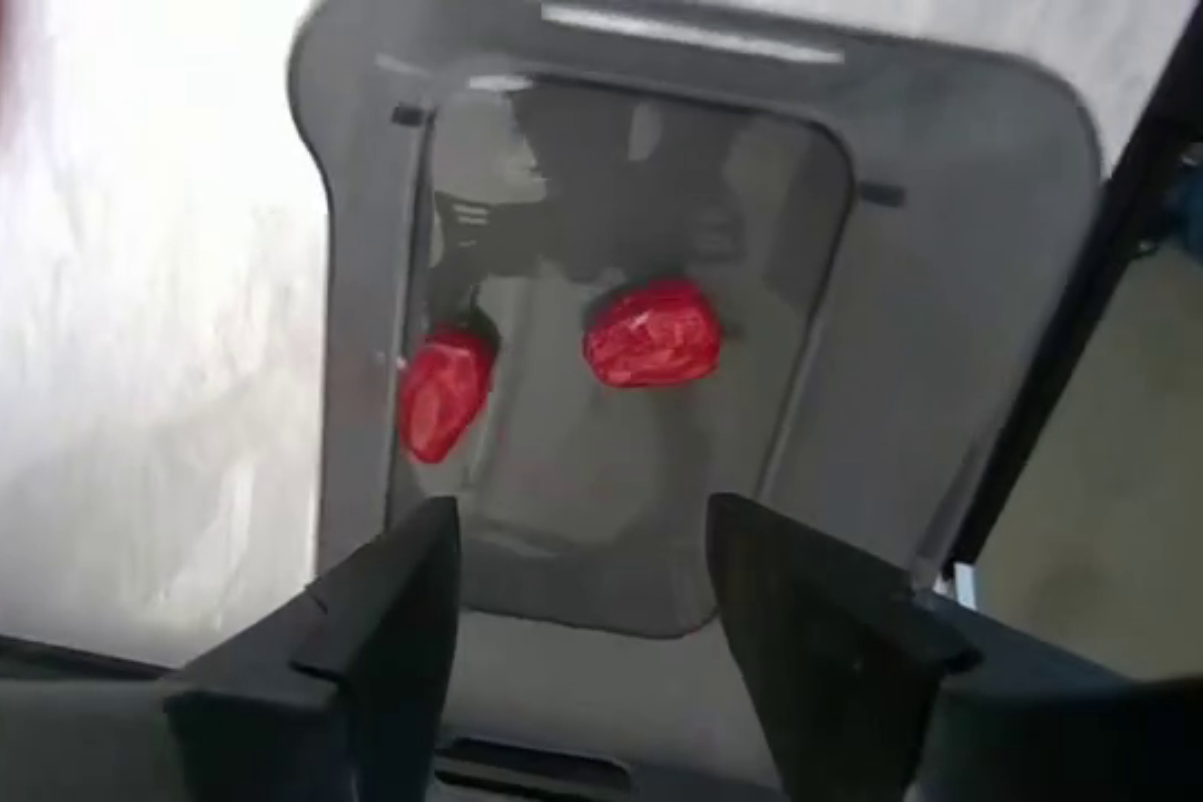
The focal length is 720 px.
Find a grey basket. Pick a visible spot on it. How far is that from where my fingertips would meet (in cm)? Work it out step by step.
Where the fingertips would meet: at (578, 534), depth ≈ 11.0 cm
Grey basket: at (551, 502), depth ≈ 23.7 cm
Forward = object depth − fingertip depth = 23.7 − 11.0 = 12.7 cm
Right of the fingertips ≈ 0.3 cm
Down from the fingertips ≈ 1.2 cm
Total distance = √(forward² + right² + down²) = √(12.7² + 0.3² + 1.2²) = 12.8 cm
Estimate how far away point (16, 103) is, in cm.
20.3
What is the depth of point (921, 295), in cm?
20.9
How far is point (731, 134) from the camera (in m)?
0.195
